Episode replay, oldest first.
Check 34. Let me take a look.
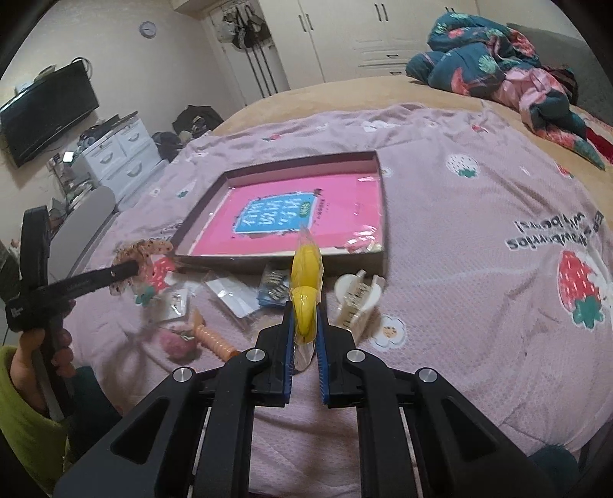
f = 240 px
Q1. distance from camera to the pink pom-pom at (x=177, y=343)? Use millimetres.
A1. 206

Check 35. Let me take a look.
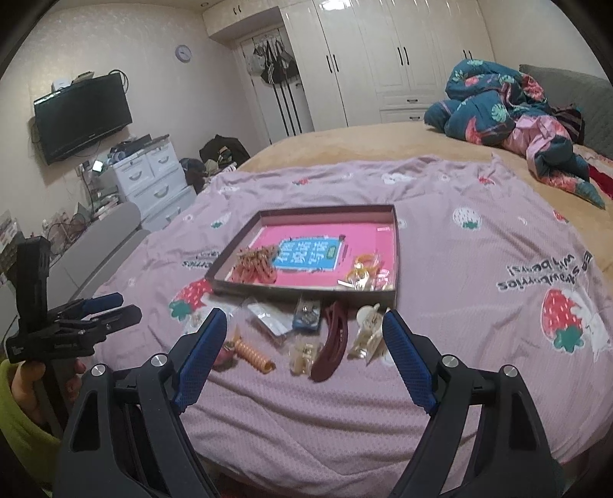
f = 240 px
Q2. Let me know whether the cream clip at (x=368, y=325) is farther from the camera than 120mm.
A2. yes

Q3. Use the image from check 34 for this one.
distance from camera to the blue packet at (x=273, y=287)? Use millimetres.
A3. 237

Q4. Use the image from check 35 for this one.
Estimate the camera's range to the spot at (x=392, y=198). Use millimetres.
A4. 503

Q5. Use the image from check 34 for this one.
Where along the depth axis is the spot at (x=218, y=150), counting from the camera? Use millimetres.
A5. 651

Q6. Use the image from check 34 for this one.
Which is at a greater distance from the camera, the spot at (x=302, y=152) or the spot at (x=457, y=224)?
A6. spot at (x=302, y=152)

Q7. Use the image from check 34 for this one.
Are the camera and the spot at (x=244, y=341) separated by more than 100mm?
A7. yes

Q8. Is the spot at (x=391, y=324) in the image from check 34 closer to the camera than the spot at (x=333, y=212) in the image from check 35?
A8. yes

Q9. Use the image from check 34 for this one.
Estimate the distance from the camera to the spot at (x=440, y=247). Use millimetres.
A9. 233

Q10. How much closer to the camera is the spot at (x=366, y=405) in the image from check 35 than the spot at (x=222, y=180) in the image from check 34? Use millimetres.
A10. 249

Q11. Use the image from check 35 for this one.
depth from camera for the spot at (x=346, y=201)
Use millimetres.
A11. 533

